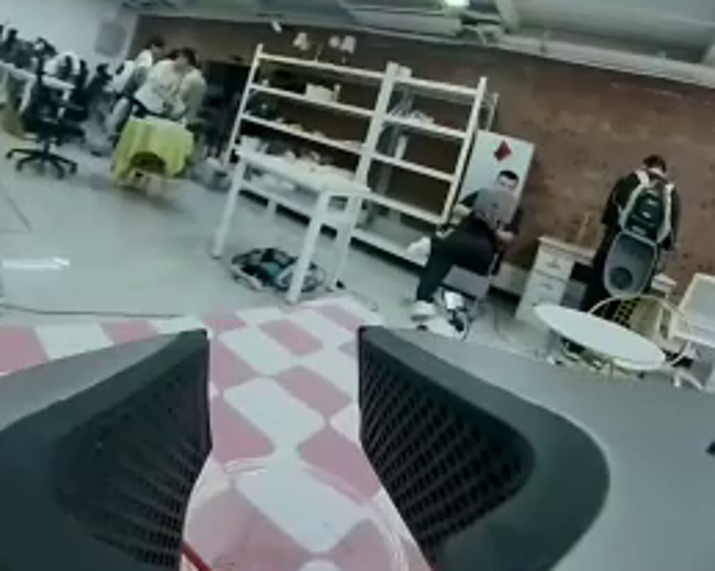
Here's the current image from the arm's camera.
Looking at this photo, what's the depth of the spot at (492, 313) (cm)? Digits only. 389.3
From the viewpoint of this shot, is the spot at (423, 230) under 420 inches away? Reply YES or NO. YES.
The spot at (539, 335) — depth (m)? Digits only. 3.691
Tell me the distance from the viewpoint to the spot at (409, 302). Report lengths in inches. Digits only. 136.7
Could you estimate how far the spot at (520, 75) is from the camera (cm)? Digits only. 386.5
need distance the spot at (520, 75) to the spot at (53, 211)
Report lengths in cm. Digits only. 442.6
